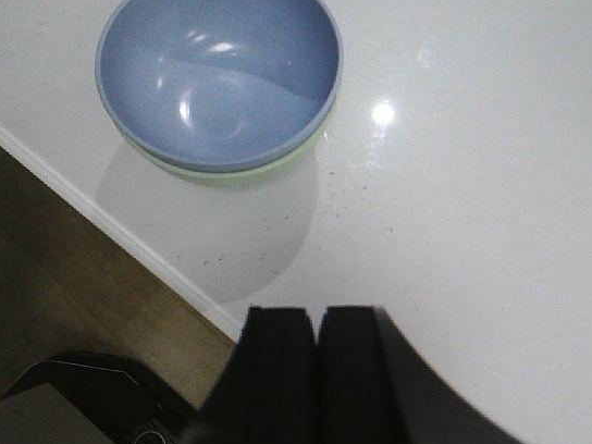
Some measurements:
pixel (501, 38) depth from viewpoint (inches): 15.2
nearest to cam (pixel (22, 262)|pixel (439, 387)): pixel (439, 387)
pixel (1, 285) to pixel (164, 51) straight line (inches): 38.7
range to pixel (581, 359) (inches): 12.0
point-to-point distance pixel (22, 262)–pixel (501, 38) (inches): 42.2
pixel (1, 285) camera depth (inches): 44.5
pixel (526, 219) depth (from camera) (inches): 13.2
